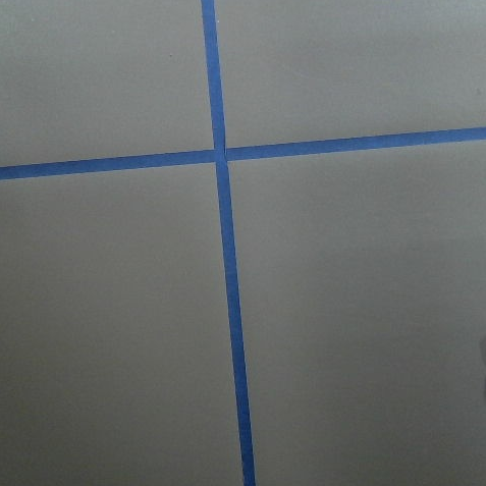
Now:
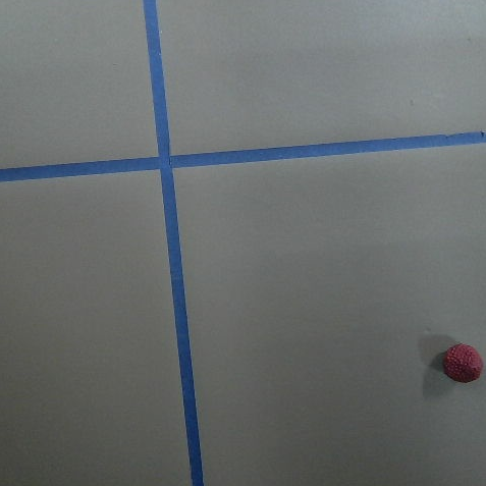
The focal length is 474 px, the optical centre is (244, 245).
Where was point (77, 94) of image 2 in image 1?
[134, 86]
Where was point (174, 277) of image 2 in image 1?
[228, 272]
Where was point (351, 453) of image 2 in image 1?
[407, 456]
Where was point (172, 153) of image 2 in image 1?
[228, 145]
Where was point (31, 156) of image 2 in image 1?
[88, 149]
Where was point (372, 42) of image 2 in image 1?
[437, 28]
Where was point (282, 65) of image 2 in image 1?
[342, 54]
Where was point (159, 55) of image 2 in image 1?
[216, 45]
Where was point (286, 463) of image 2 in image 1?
[340, 463]
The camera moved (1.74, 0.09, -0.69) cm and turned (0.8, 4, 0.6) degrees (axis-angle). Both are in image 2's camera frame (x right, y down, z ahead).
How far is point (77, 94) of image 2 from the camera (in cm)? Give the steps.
Match in image 1: (134, 86)
Lens distortion: small
Corrected for the turn = (134, 86) rotated by (-0.8, -4, -0.6) degrees = (97, 92)
Shift in x = 97 - 77 = 20 px
Pixels from centre = 97 - 244 = -147 px
Depth = (focal length · move right - pixels from centre · move ahead) / shift = (474 · 1.74 - (-147) · (-0.69)) / 20 = (824.76 - 101.43) / 20 = 723.33 / 20 = 36.2 cm
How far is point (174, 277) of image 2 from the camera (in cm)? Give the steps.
Match in image 1: (228, 272)
Lens distortion: small
Corrected for the turn = (228, 272) rotated by (-0.8, -4, -0.6) degrees = (195, 279)
Shift in x = 195 - 174 = 21 px
Pixels from centre = 195 - 244 = -49 px
Depth = (focal length · move right - pixels from centre · move ahead) / shift = (474 · 1.74 - (-49) · (-0.69)) / 21 = (824.76 - 33.81) / 21 = 790.95 / 21 = 37.7 cm
